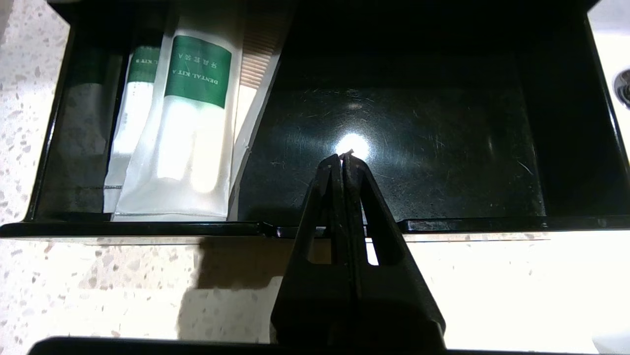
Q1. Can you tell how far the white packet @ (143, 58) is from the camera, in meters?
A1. 0.143 m

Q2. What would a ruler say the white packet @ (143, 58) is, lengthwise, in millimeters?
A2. 78 mm

